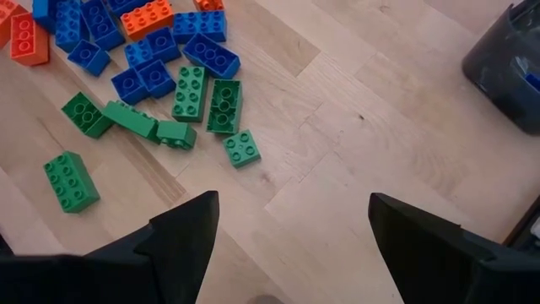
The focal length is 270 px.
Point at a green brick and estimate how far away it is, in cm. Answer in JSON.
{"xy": [225, 105], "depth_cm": 31.3}
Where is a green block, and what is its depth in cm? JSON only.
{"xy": [72, 184], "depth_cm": 30.0}
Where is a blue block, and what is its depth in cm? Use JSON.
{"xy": [205, 53], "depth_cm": 32.7}
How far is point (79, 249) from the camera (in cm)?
30.1
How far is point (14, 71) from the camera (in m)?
0.362
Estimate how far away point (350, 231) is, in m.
0.289
